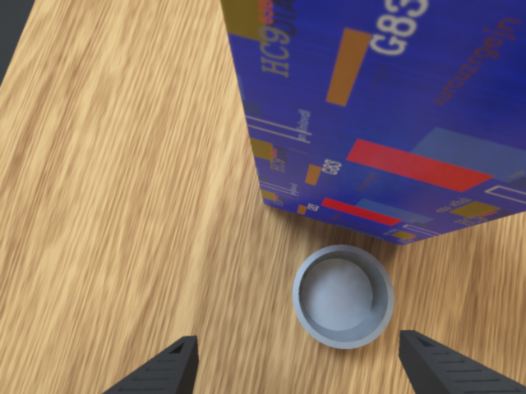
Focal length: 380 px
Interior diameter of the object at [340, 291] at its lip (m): 0.04 metres
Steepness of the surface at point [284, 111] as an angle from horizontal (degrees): 90 degrees
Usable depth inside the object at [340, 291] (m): 0.02 metres
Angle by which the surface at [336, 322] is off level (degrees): 0 degrees
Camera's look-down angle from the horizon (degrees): 78 degrees
